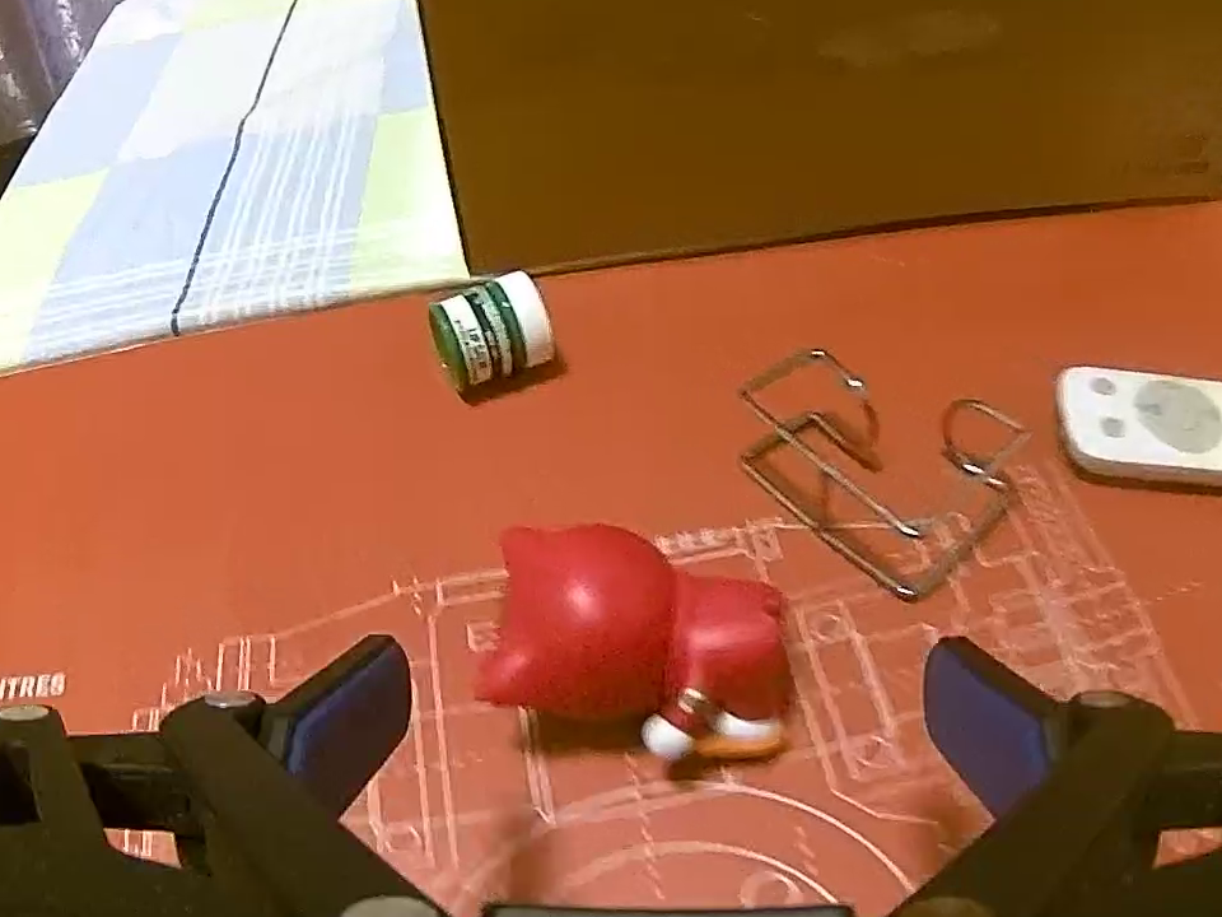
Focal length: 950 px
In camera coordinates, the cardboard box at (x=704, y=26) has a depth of 28 cm.
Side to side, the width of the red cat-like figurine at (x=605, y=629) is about 4 cm.
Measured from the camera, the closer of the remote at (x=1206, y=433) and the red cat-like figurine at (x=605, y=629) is the red cat-like figurine.
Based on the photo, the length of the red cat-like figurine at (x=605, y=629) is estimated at 7 cm.
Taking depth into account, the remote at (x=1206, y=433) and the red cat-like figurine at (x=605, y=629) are 20 cm apart.
